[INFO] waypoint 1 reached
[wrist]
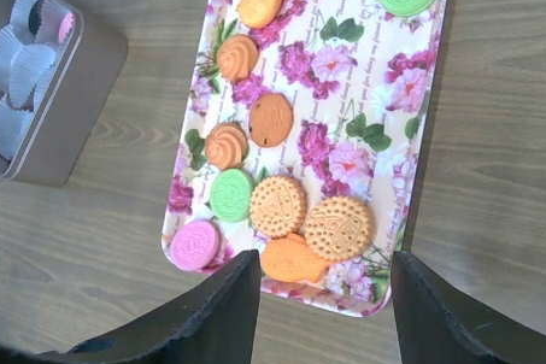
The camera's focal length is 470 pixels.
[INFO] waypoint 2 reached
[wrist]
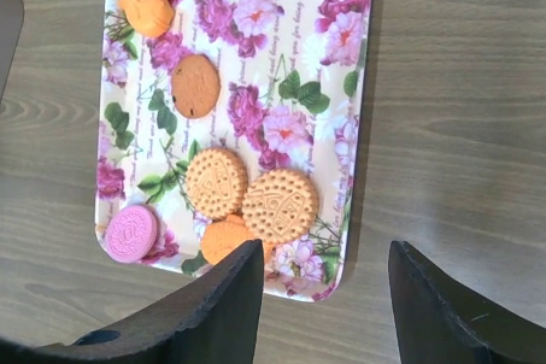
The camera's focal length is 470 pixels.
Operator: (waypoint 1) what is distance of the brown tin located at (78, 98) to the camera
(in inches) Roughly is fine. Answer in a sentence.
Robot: That's 19 inches.
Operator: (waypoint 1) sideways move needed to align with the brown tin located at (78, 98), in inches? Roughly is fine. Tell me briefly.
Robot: Roughly 10 inches left for the brown tin located at (78, 98).
